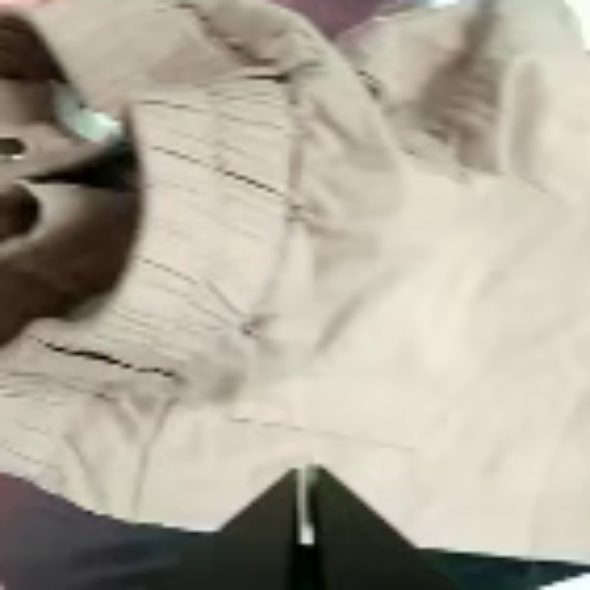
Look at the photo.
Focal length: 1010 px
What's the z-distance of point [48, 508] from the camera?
0.304 metres
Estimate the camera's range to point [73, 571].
0.313 metres
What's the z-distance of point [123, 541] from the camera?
0.323 metres
